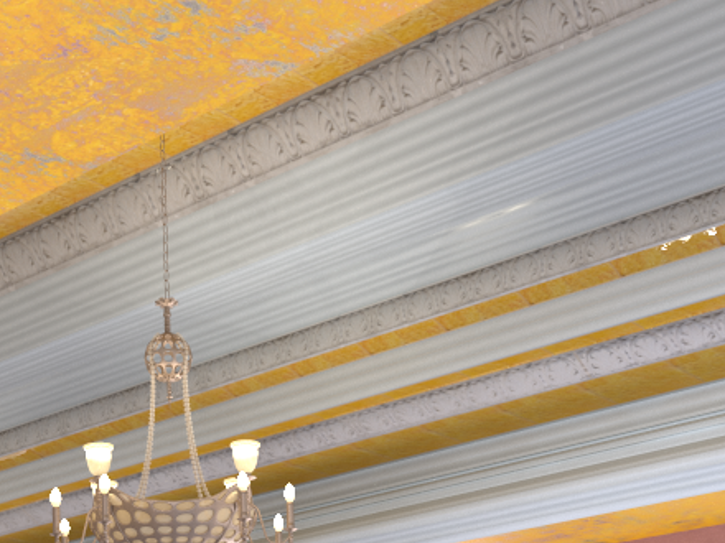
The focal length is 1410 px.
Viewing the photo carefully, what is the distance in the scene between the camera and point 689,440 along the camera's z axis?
258 inches

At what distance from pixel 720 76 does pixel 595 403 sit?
190cm

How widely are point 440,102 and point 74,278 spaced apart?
89.3 inches

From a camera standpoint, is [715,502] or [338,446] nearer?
[715,502]

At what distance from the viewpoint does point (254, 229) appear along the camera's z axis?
6737 mm

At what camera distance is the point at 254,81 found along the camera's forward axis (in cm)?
293

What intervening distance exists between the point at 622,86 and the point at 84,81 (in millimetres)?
3260

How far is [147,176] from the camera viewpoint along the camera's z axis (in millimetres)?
6935

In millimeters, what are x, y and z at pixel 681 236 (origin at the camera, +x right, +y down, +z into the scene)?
(1274, -117, 5990)

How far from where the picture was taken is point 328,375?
7109 millimetres

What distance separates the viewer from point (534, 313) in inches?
255

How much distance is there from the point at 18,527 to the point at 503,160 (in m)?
4.30

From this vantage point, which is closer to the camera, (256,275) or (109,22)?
(109,22)

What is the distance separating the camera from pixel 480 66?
600 cm

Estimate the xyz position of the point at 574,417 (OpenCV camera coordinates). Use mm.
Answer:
(1051, 722, 7129)

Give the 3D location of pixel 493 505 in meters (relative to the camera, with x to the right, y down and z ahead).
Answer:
(0.65, 1.14, 6.94)

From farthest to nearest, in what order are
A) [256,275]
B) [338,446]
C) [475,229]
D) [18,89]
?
[338,446], [256,275], [475,229], [18,89]

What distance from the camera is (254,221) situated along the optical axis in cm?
672

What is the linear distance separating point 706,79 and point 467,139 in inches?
38.7

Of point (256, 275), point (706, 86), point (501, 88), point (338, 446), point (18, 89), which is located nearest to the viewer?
point (18, 89)

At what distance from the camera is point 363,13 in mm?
2753

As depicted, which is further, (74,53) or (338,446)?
(338,446)

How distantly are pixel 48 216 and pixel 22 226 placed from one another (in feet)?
0.64
